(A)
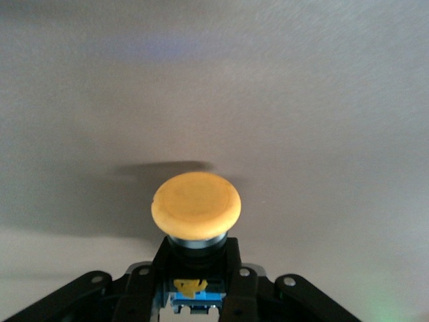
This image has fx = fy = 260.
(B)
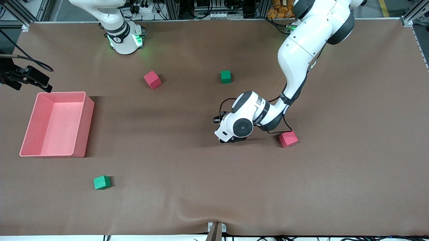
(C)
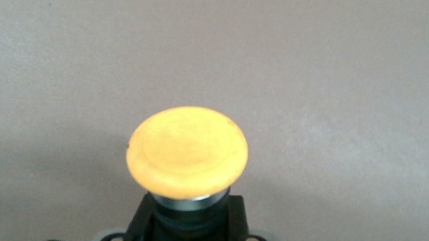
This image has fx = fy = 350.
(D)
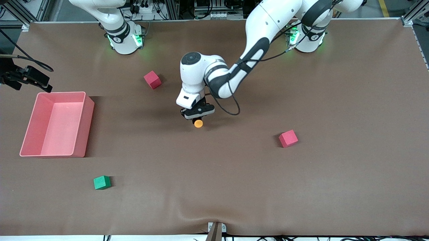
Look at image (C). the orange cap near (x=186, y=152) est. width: 38 millimeters
